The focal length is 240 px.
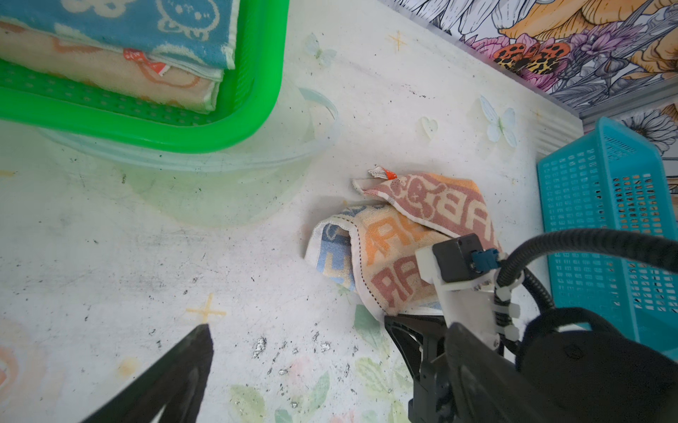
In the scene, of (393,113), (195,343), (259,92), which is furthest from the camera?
(393,113)

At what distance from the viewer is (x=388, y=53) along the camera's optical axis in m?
0.362

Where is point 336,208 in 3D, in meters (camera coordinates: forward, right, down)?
(0.286, 0.007, 0.005)

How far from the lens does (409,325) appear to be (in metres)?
0.233

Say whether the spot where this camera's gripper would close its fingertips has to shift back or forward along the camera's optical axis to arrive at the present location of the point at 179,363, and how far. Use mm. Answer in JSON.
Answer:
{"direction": "back", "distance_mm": 19}

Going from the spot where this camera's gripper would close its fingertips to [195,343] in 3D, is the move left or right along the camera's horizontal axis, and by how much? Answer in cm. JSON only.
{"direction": "left", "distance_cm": 4.7}

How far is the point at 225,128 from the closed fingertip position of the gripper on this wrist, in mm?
134

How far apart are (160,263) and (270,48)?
192 millimetres

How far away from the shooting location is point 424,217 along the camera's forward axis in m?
0.287

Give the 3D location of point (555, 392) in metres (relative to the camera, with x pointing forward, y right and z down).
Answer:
(0.103, 0.097, 0.077)

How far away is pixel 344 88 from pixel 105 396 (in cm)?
36.7

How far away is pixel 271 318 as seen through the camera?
239mm

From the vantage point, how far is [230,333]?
0.222 metres

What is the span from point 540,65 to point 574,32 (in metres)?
0.077

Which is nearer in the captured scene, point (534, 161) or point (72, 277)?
point (72, 277)

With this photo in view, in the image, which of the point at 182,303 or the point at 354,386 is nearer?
the point at 182,303

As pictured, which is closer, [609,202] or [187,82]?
[187,82]

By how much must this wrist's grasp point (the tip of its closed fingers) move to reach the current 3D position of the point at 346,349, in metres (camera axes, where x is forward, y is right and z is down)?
(0.171, 0.019, 0.101)

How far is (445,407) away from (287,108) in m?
0.303

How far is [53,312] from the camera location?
0.586ft

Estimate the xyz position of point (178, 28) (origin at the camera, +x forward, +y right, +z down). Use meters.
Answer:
(0.206, -0.131, -0.142)

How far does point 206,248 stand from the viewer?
8.87 inches

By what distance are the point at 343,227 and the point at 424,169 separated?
17.7 cm

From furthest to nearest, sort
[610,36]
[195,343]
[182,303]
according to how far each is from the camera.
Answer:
[610,36], [182,303], [195,343]

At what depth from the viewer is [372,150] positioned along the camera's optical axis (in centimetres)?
32.1

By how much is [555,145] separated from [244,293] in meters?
0.685

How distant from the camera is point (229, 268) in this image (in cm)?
23.0
